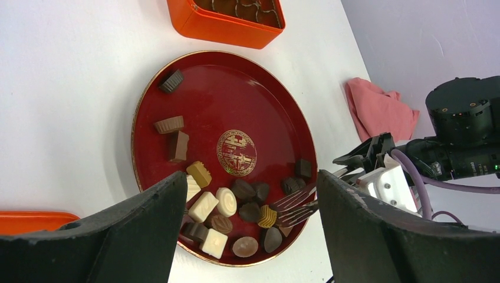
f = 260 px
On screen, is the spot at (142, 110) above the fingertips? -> Yes.
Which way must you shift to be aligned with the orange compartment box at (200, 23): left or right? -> Measured against the claw, the orange compartment box at (200, 23) lies left.
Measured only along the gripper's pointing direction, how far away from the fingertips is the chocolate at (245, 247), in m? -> To be level with the chocolate at (245, 247), the gripper must still advance 0.022 m.
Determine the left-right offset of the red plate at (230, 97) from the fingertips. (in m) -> The arm's lateral step to align the jaws with the red plate at (230, 97) is 0.033 m to the left.
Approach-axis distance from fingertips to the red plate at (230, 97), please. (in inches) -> The gripper's remaining advance to be level with the red plate at (230, 97) is 8.8 in.
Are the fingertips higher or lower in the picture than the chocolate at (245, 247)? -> The fingertips are higher in the picture.
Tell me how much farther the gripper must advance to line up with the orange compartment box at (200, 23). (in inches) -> The forward distance from the fingertips along the tool axis to the orange compartment box at (200, 23) is 10.9 in.
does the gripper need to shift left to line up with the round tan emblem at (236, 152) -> Yes.
